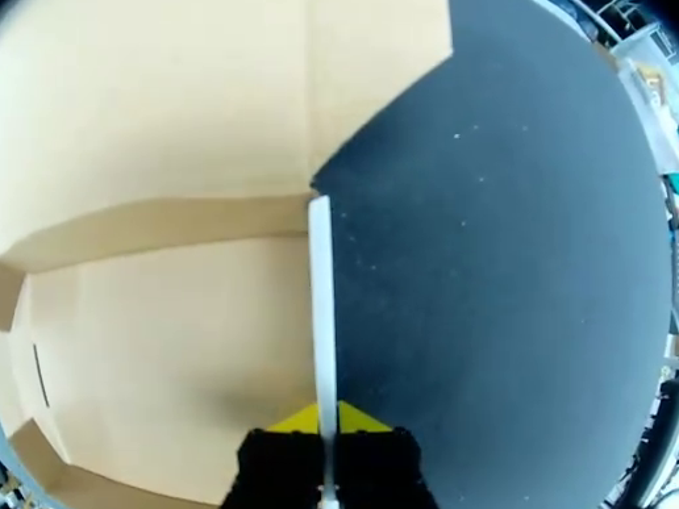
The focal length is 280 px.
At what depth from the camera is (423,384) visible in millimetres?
106

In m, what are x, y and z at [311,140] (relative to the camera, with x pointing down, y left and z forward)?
(-0.050, 0.012, 0.113)

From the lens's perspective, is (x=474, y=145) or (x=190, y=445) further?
(x=474, y=145)

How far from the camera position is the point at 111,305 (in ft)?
0.31

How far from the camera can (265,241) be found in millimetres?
109

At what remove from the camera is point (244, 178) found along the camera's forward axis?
108mm

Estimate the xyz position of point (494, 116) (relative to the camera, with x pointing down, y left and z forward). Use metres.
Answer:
(-0.082, -0.087, 0.126)

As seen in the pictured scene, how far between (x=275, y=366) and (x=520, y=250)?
0.421 feet

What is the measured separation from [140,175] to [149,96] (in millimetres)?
53

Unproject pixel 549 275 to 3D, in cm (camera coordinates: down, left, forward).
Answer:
(0.6, -11.4, 11.8)

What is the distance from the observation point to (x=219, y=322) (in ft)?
0.34

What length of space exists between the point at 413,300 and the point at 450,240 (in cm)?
3.2

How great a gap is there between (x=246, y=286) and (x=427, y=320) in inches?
2.98

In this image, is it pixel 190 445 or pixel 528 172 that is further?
pixel 528 172

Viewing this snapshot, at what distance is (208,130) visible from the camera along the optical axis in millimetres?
109

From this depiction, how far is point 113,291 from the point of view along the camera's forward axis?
9.8cm

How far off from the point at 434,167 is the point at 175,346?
13.8 cm

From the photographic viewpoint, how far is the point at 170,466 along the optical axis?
8.9 cm

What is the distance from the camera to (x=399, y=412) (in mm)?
104

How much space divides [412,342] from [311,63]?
0.469ft
